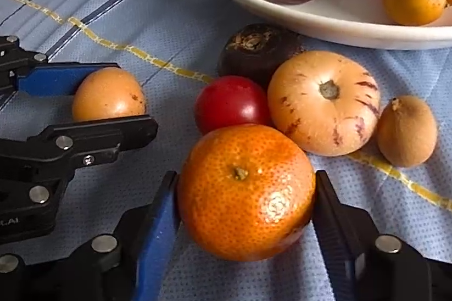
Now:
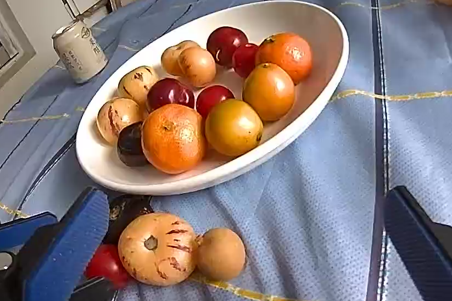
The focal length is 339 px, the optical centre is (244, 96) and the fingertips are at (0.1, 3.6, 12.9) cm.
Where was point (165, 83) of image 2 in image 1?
out of view
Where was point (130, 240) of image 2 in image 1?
[302, 77]
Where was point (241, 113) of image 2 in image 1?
out of view
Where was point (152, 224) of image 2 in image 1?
[335, 65]
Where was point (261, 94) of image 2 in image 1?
out of view
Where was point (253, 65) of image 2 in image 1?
out of view
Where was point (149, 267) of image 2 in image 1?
[324, 121]
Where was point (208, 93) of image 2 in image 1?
out of view
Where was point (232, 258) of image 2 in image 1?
[431, 138]
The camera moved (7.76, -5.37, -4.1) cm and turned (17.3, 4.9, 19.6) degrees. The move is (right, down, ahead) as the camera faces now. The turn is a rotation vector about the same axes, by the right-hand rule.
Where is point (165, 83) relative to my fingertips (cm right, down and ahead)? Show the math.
Match in image 1: out of view, so can't triangulate
Depth by eye ≈ 27.3 cm
Right of the camera = (x - centre x) × depth / focal length = (165 - 244) × 27.3 / 339 = -6.4 cm
Down from the camera = (y - centre y) × depth / focal length = (83 - 96) × 27.3 / 339 = -1.0 cm
Offset = (right, down, depth) - fingertips = (-6.4, -1.0, 27.3) - (0.1, 3.6, 12.9) = (-6.5, -4.6, 14.4) cm
Is that point where the fingertips would close? no
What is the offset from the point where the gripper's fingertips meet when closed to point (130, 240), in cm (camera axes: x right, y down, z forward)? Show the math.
Match in image 1: (302, 77)
Lens distortion: too large to triangulate
Depth by eye ≈ 16.9 cm
Right of the camera ≈ -6.4 cm
Down from the camera ≈ 8.0 cm
Offset = (right, down, depth) - fingertips = (-6.4, 8.0, 16.9) - (0.1, 3.6, 12.9) = (-6.5, 4.4, 4.0) cm
Is that point where the fingertips would close? no
